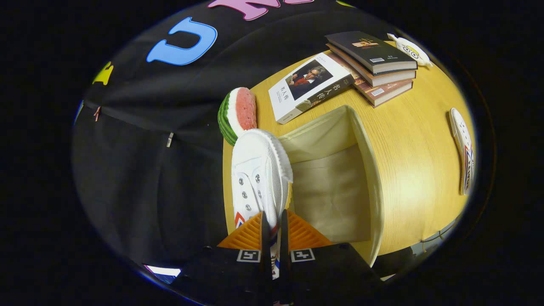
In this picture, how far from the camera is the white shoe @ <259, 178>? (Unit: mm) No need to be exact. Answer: 139
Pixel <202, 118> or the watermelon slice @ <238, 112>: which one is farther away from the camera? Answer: pixel <202, 118>
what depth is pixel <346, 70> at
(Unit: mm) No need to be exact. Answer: 257
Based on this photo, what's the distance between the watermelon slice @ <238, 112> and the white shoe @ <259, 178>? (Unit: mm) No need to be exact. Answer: 407
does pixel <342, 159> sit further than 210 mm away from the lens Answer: Yes
